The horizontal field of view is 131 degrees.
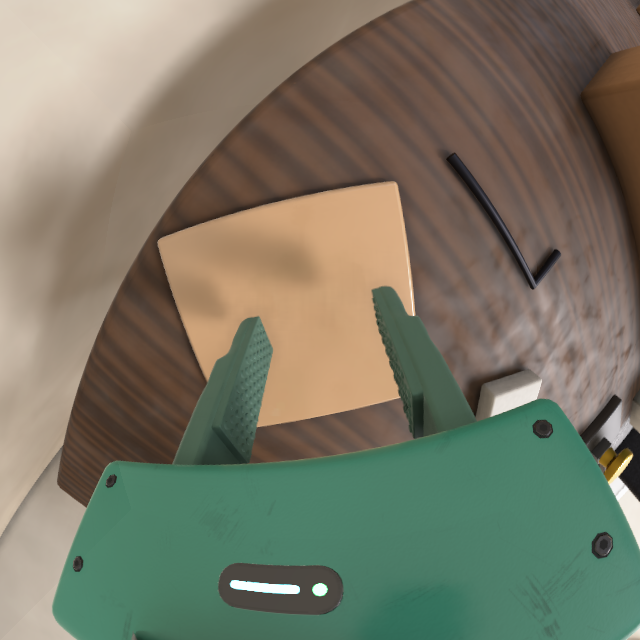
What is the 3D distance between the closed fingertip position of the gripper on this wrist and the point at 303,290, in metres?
0.024

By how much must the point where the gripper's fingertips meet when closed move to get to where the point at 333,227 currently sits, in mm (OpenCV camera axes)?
(8, -49, 6)

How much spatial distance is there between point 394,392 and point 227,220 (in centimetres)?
16.0

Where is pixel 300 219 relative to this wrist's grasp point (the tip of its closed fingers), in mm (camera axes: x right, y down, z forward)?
(-11, -52, 3)

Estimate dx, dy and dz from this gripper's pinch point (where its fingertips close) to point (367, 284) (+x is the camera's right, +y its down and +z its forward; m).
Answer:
(0.029, -0.018, 0.019)

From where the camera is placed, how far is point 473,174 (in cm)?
15.0

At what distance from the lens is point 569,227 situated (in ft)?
0.537

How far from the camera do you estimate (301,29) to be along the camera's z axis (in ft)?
1.186

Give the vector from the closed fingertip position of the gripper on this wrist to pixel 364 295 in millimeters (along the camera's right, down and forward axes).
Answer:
(27, -11, 21)

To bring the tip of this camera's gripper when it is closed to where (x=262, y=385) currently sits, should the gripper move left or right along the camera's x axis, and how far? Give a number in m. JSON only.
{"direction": "left", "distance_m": 0.025}

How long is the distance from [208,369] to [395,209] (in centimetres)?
15.8

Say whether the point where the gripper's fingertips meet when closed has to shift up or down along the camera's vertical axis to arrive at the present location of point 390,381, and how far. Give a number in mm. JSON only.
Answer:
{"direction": "down", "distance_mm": 47}

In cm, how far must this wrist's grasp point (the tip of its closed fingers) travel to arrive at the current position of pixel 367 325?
4.2

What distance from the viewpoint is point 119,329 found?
0.172 metres

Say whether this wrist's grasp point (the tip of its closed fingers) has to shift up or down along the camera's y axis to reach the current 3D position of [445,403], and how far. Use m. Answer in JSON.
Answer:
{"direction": "down", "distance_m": 0.024}

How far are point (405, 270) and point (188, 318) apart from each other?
0.139m

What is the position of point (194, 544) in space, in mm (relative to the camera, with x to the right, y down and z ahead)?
(-22, 39, 34)

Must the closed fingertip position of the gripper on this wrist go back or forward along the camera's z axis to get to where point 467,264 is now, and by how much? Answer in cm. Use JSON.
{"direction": "forward", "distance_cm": 2.6}

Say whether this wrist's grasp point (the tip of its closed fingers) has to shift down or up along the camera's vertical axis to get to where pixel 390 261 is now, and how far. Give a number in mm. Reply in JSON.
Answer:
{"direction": "up", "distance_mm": 31}

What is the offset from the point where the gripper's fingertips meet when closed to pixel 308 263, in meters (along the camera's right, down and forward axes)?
(-0.006, -0.029, 0.012)
